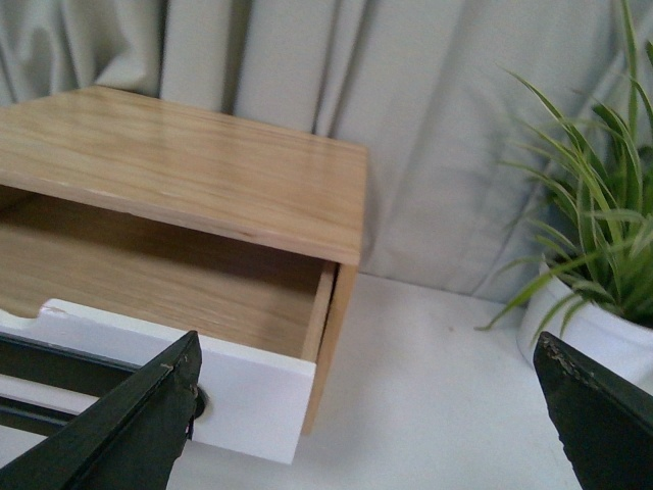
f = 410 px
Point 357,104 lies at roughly 50.7 cm from the camera.
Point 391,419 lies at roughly 43.2 cm from the camera.
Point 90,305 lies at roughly 30.5 cm from the camera.
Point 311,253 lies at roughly 28.5 cm from the camera.
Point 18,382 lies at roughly 22.5 cm from the camera.
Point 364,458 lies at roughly 38.6 cm from the camera.
